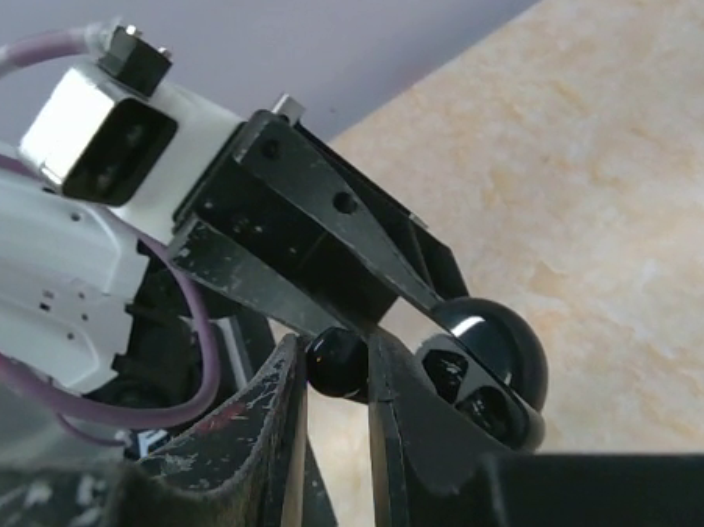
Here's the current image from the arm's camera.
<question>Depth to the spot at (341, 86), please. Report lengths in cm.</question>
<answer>Around 75.9 cm.</answer>
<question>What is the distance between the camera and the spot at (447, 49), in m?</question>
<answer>About 0.772 m.</answer>
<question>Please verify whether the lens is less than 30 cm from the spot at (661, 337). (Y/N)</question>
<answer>N</answer>
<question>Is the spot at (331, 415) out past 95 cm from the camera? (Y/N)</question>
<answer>N</answer>
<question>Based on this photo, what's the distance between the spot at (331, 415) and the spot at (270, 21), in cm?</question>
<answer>The distance is about 43.1 cm.</answer>
